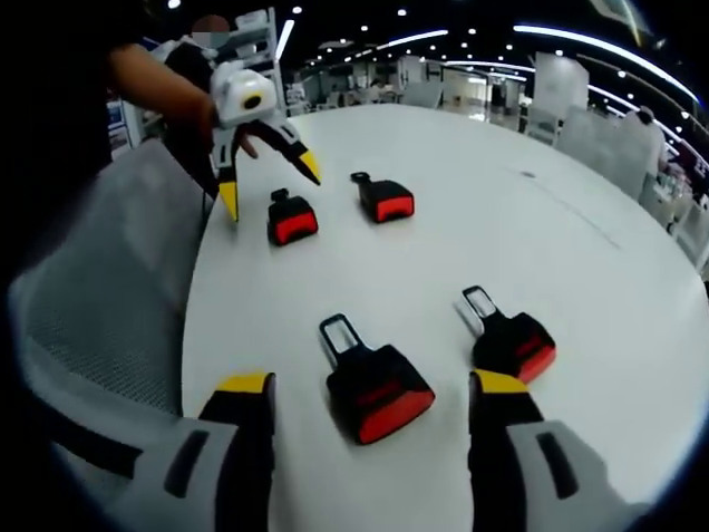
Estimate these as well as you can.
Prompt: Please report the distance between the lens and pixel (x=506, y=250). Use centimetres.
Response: About 21.3 centimetres

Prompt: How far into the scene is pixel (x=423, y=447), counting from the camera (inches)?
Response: About 4.0 inches

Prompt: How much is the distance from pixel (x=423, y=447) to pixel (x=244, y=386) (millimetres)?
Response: About 102 millimetres

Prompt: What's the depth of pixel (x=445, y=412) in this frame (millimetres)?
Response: About 115 millimetres

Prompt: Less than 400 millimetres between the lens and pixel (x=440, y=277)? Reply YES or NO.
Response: YES

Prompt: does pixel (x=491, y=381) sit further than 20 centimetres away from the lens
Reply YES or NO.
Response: NO

